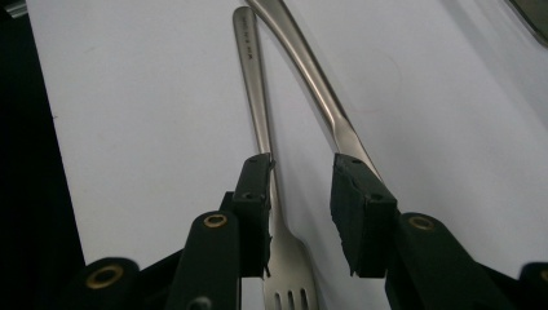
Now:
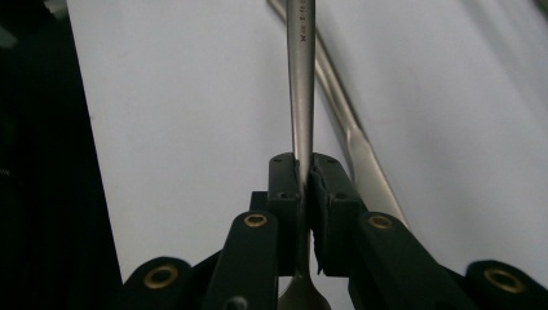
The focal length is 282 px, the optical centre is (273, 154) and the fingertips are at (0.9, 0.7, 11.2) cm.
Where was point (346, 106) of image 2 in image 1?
[329, 97]
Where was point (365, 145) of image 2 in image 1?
[351, 134]
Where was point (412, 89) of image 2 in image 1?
[394, 78]
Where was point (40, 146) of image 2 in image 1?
out of view
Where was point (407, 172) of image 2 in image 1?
[395, 159]
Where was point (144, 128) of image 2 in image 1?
[114, 126]
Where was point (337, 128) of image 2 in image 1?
[321, 118]
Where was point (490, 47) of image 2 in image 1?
[466, 36]
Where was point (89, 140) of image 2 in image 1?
[52, 141]
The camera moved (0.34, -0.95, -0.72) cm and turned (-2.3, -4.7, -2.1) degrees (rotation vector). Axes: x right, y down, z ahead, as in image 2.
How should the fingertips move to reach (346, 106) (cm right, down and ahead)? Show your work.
Match in image 1: (329, 97)
Lens distortion: small
Without the rotation = (329, 97) rotated by (2.3, 4.7, 2.1) degrees = (356, 86)
Disparity in y = 86 - 106 = -20 px
Pixels from centre = 86 - 154 = -68 px
Depth = (focal length · move down - pixels from centre · move ahead) / disparity = (282 · (-0.95) - (-68) · (-0.72)) / (-20) = (-267.9 - 48.96) / (-20) = -316.86 / (-20) = 15.8 cm
Right of the camera = (x - centre x) · depth / focal length = (346 - 273) · 15.8 / 282 = 4.1 cm
Down from the camera = (y - centre y) · depth / focal length = (106 - 154) · 15.8 / 282 = -2.7 cm
From the fingertips = (right, down, depth) - fingertips = (4.1, -2.7, 15.8) - (0.9, 0.7, 11.2) = (3.2, -3.4, 4.6) cm
Between the fingers? no
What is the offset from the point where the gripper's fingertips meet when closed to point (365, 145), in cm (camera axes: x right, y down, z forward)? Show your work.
Match in image 1: (351, 134)
Lens distortion: small
Without the rotation = (351, 134) rotated by (2.3, 4.7, 2.1) degrees = (378, 125)
Disparity in y = 125 - 145 = -20 px
Pixels from centre = 125 - 154 = -29 px
Depth = (focal length · move down - pixels from centre · move ahead) / disparity = (282 · (-0.95) - (-29) · (-0.72)) / (-20) = (-267.9 - 20.88) / (-20) = -288.78 / (-20) = 14.4 cm
Right of the camera = (x - centre x) · depth / focal length = (365 - 273) · 14.4 / 282 = 4.7 cm
Down from the camera = (y - centre y) · depth / focal length = (145 - 154) · 14.4 / 282 = -0.5 cm
From the fingertips = (right, down, depth) - fingertips = (4.7, -0.5, 14.4) - (0.9, 0.7, 11.2) = (3.8, -1.2, 3.2) cm
Between the fingers? no
